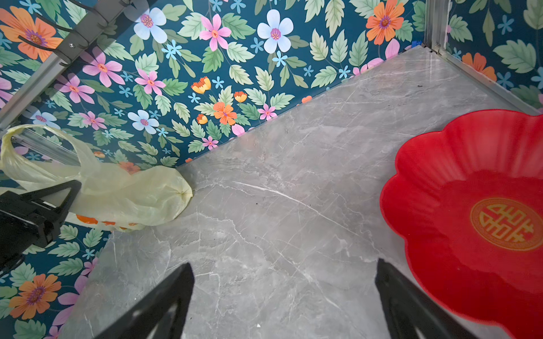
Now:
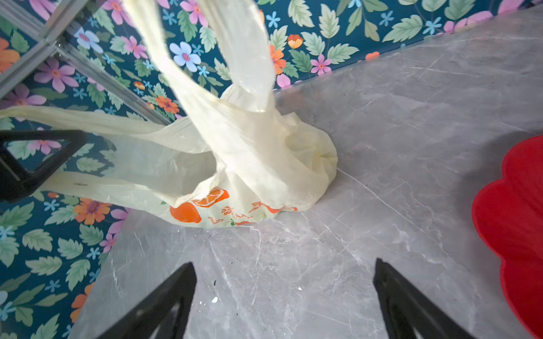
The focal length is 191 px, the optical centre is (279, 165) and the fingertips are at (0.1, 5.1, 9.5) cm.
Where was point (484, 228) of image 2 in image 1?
[389, 217]
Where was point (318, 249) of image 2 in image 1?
[273, 278]
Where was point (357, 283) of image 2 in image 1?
[309, 302]
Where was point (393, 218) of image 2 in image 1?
[334, 229]
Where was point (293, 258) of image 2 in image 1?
[251, 294]
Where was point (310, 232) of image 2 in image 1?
[266, 262]
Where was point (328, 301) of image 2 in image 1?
[285, 330]
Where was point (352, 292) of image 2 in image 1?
[306, 313]
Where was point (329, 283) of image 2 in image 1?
[285, 310]
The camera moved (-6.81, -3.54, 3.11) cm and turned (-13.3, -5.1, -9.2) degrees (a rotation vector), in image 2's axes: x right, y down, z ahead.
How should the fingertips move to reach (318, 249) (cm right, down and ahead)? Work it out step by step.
Same point in image 1: (273, 278)
Lens distortion: small
With the camera's turn undone = (273, 278) rotated by (13.3, 5.1, 9.2) degrees = (277, 224)
Shift in x = 277 − 318 = -41 px
Pixels from centre = 277 − 279 = -2 px
Depth = (focal length × move right − pixels from centre × move ahead) / shift = (191 × (-6.81) − (-2) × 3.11) / (-41) = (-1300.71 − (-6.22)) / (-41) = -1294.49 / (-41) = 31.6 cm
Right of the camera ≈ 6.4 cm
Down from the camera ≈ 13.1 cm
From the fingertips = (right, down, depth) − fingertips = (6.4, 13.1, 31.6) − (0.1, 5.1, 9.5) = (6.3, 8.0, 22.1) cm
If I closed now, would that point be between the fingertips? no
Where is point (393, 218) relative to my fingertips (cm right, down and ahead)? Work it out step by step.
Same point in image 1: (334, 229)
Lens distortion: small
With the camera's turn undone = (334, 229) rotated by (13.3, 5.1, 9.2) degrees = (342, 193)
Shift in x = 342 − 393 = -51 px
Pixels from centre = 342 − 279 = 63 px
Depth = (focal length × move right − pixels from centre × move ahead) / shift = (191 × (-6.81) − 63 × 3.11) / (-51) = (-1300.71 − 195.93) / (-51) = -1496.64 / (-51) = 29.3 cm
Right of the camera ≈ 17.5 cm
Down from the camera ≈ 7.7 cm
From the fingertips = (right, down, depth) − fingertips = (17.5, 7.7, 29.3) − (0.1, 5.1, 9.5) = (17.4, 2.6, 19.8) cm
If I closed now, would that point be between the fingertips? no
